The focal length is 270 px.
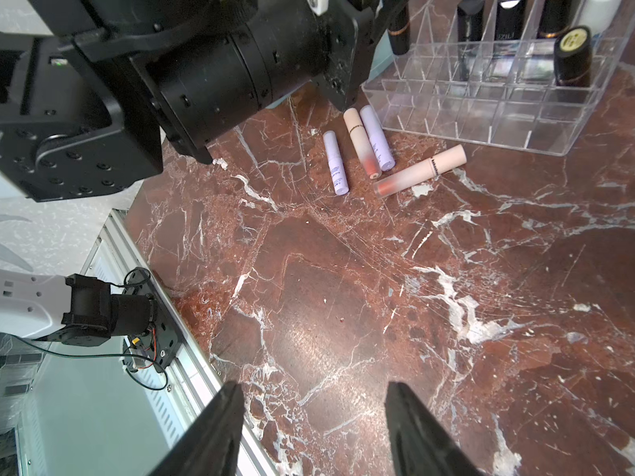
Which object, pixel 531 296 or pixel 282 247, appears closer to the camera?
pixel 531 296

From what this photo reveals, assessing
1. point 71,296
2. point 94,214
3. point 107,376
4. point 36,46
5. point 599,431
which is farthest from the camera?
point 94,214

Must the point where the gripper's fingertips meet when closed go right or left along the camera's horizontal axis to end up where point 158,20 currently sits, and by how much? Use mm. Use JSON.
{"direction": "left", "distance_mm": 68}

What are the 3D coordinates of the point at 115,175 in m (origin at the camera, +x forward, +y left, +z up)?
(0.159, 0.121, 0.035)

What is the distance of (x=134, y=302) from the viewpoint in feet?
1.439

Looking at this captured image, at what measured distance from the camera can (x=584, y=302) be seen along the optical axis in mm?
212

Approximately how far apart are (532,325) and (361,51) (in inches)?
9.34

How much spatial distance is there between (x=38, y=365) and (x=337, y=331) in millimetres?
851

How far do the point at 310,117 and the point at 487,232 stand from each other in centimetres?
26.7

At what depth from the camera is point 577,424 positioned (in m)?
0.201

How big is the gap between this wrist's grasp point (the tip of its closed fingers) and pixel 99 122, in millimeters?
160

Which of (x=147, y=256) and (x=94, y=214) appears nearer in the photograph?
(x=147, y=256)

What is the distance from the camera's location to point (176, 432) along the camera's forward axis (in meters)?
0.391

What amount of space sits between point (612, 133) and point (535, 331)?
164 mm

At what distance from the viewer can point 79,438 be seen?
515mm

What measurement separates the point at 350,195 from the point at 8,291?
0.401 metres

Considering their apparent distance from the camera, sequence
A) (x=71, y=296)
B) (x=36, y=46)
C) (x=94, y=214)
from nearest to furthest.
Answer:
(x=36, y=46) < (x=71, y=296) < (x=94, y=214)

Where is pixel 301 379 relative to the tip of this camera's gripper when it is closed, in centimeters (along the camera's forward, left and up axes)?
(21.9, 1.9, -10.4)

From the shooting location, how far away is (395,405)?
0.282ft

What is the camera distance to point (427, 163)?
276mm

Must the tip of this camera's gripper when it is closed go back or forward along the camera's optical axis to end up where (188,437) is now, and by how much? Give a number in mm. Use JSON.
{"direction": "back", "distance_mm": 28}

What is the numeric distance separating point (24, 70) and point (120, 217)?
595mm

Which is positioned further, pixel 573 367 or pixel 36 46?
pixel 573 367

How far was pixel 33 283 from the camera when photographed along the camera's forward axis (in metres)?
0.320

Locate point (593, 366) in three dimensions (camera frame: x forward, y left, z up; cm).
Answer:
(20.3, -20.5, -8.9)

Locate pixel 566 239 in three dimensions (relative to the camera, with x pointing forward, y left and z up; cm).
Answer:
(22.5, -20.5, -0.1)

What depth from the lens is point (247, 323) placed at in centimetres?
37.0
